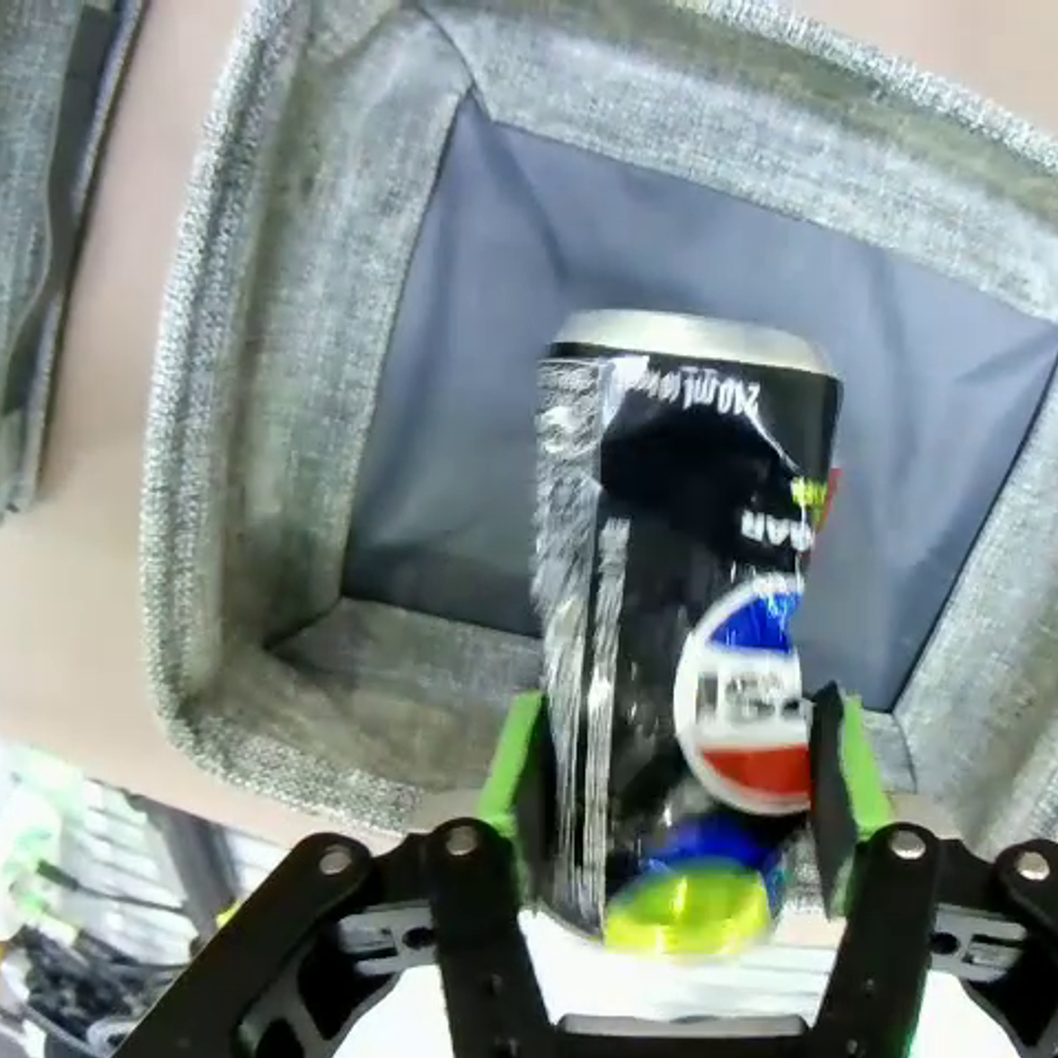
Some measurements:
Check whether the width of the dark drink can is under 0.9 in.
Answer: No
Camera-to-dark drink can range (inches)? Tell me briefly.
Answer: About 4.4 in.
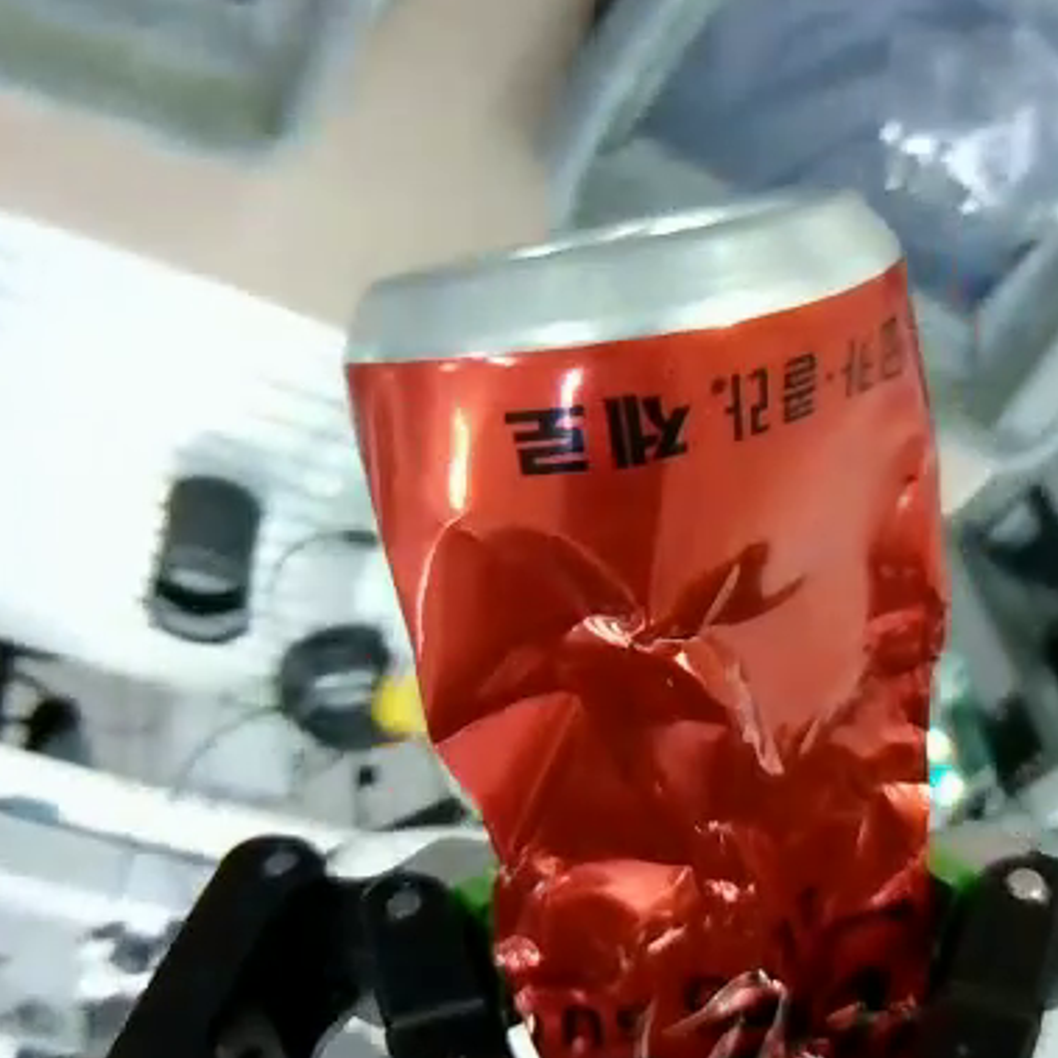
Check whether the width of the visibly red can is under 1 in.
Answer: No
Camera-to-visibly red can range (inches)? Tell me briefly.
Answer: About 3.3 in.
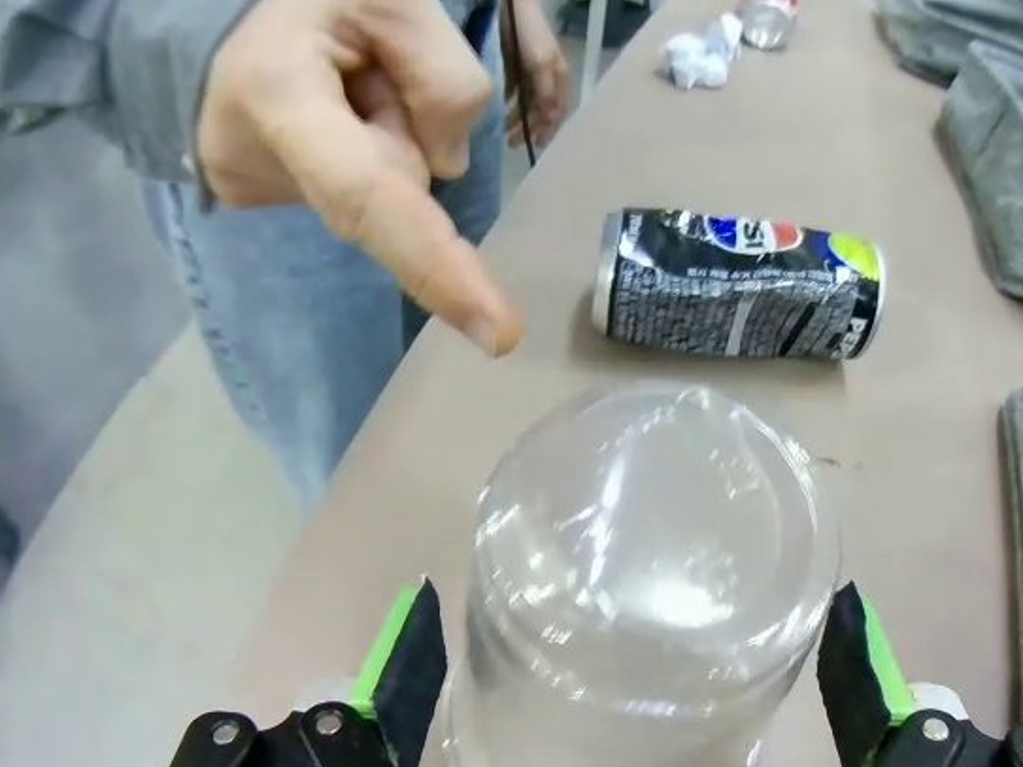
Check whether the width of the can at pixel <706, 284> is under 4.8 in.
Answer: Yes
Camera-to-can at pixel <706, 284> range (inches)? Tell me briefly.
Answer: About 9.7 in.
